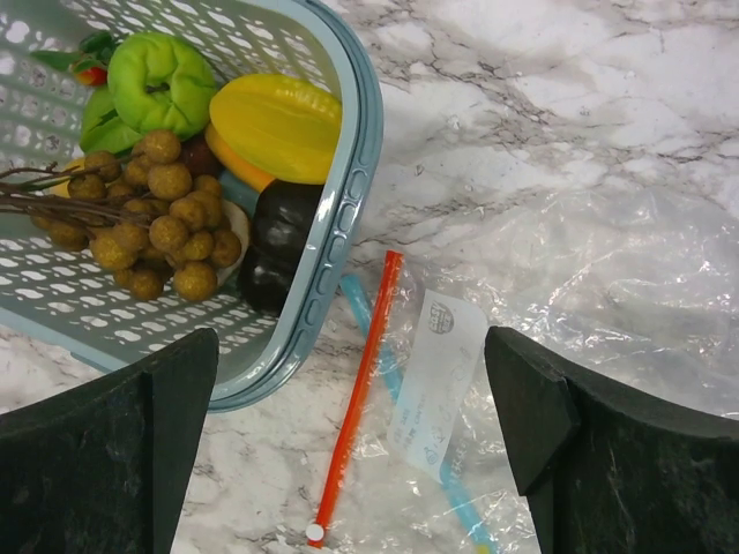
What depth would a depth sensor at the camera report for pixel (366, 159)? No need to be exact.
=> 194 mm
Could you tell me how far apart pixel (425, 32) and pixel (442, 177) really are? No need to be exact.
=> 114 mm
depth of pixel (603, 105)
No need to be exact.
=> 338 mm
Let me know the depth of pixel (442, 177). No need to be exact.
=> 359 mm
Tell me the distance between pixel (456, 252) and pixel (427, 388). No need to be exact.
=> 113 mm
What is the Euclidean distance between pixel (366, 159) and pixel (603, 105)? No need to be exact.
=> 241 mm
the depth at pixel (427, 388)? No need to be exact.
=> 370 mm
